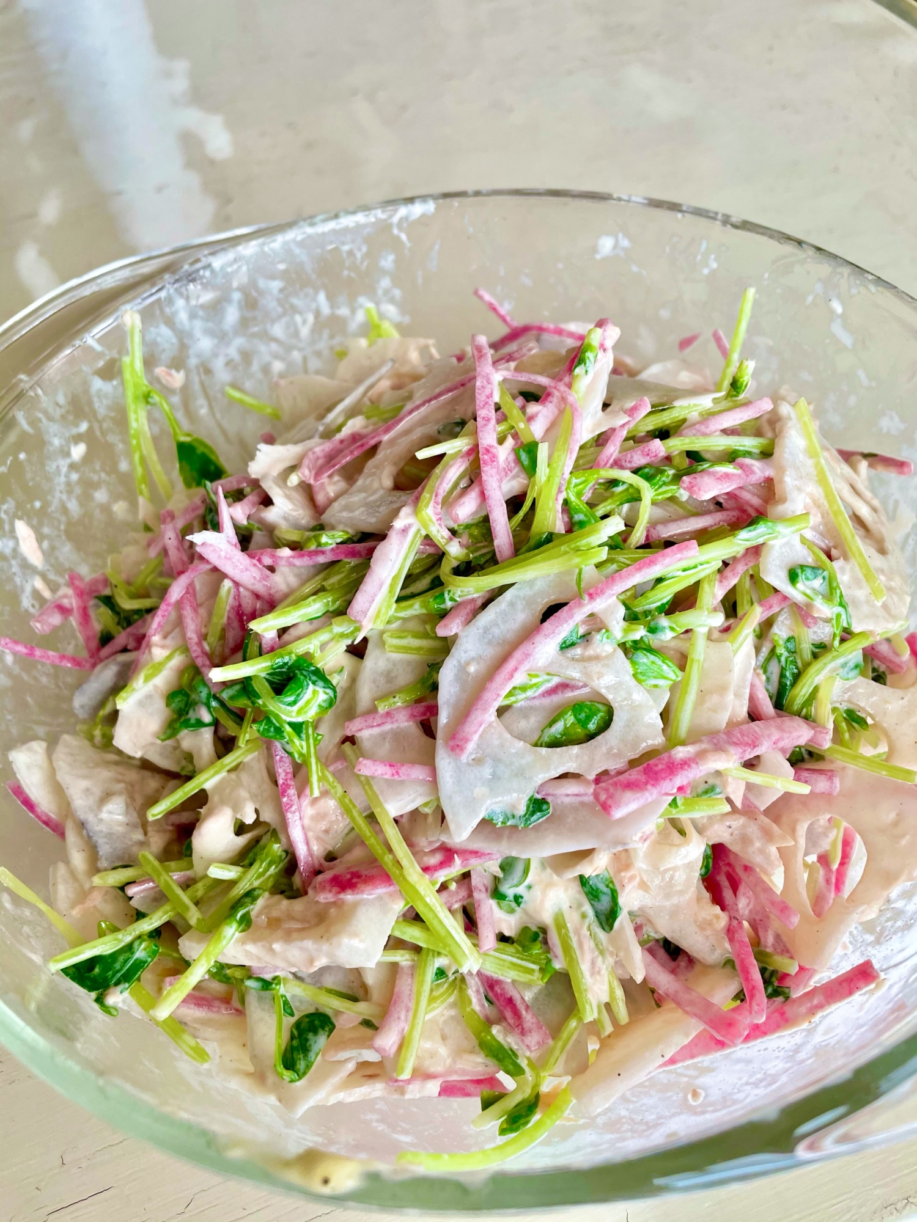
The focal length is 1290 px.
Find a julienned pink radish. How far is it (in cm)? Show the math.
Position in the image: (554, 638)
Opposite edges: (449, 740), (693, 542)
Apparent size = √((693 - 449)² + (740 - 542)²) = 314 px
Physical size ≈ 6.0 cm
Distance = focal length × physical size / apparent size = 1290 × 6.0 / 314 = 24.6 cm
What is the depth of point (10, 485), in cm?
33.2
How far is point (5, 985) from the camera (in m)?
0.288
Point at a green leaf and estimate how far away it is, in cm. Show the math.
Position in the image: (115, 965)
Opposite edges: (73, 982), (158, 947)
Apparent size = √((158 - 73)² + (982 - 947)²) = 92 px
Physical size ≈ 1.9 cm
Distance = focal length × physical size / apparent size = 1290 × 1.9 / 92 = 26.6 cm
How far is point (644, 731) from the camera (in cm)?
24.9
